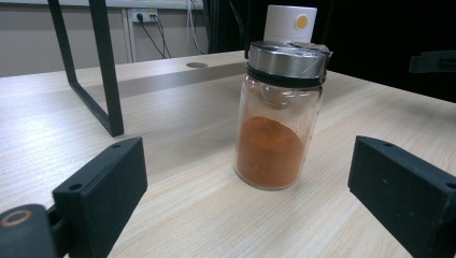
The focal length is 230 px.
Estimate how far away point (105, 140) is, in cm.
27.7
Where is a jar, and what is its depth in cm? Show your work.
Position in the image: (281, 94)
Edges: (240, 106), (314, 121)
Span in pixels = √((314 - 240)² + (121 - 106)²) = 76 px
Actual span ≈ 6.3 cm
Depth = focal length · actual span / span in pixels = 230 · 6.3 / 76 = 19.1 cm
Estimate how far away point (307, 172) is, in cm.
25.2
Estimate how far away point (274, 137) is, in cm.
19.2
